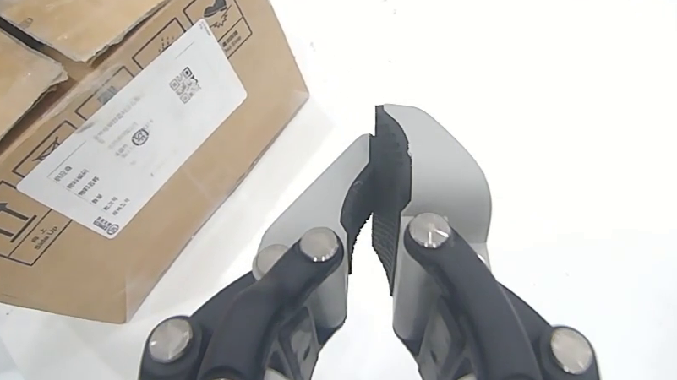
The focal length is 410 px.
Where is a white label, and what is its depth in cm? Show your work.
Position in the image: (129, 148)
Opposite edges: (62, 213), (228, 60)
Size in the image = √((228 − 62)² + (213 − 60)²) = 226 px
Actual size ≈ 12.8 cm
Distance from the camera = focal length × actual size / size in the image = 410 × 12.8 / 226 = 23.2 cm
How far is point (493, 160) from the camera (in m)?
0.327
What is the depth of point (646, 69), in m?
0.347
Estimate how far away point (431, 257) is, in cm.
8.3
